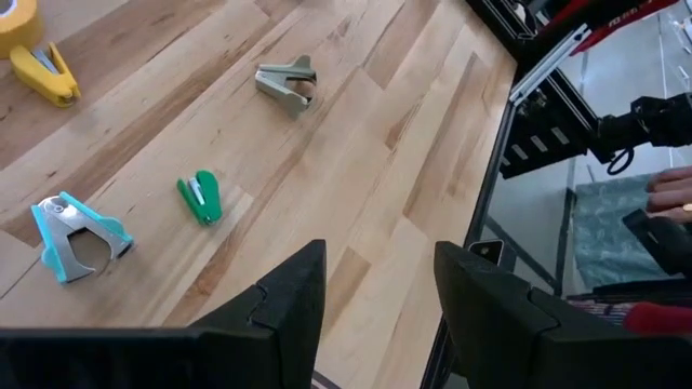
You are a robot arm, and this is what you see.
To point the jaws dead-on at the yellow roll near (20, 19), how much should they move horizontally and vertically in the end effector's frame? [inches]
Left 8.6 in, up 3.4 in.

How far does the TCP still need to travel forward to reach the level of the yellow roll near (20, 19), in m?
0.150 m.

